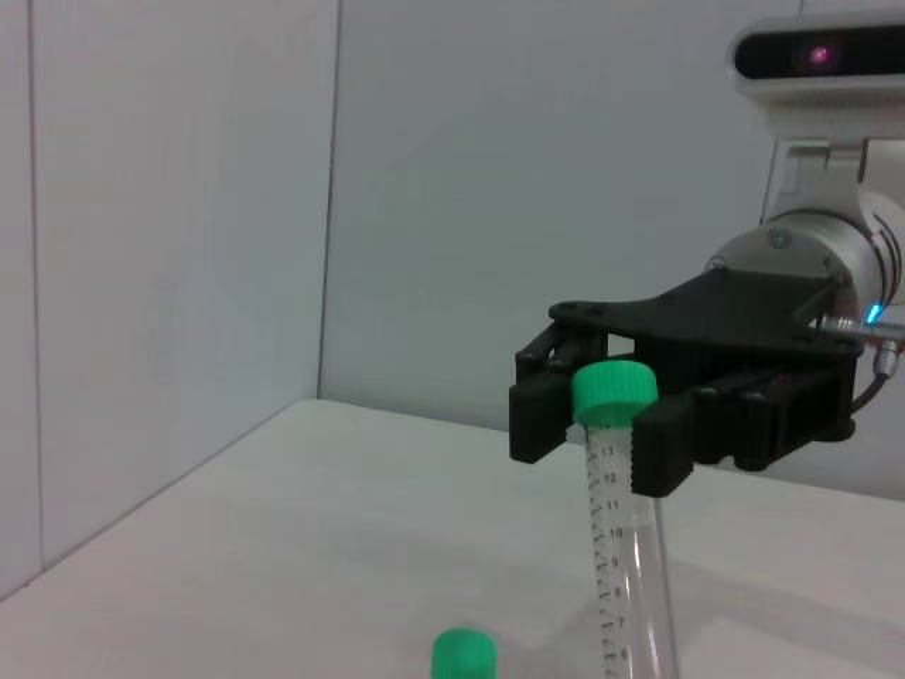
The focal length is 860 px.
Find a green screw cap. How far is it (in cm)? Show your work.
Position in the image: (463, 651)
Edge pixels: (433, 654), (495, 654)
Span in pixels = 495 - 433 = 62 px
True span: about 2.0 cm
Depth = focal length * true span / span in pixels = 860 * 2.0 / 62 = 27.7 cm
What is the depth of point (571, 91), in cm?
70.5
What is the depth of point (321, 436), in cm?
73.2
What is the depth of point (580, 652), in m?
0.47
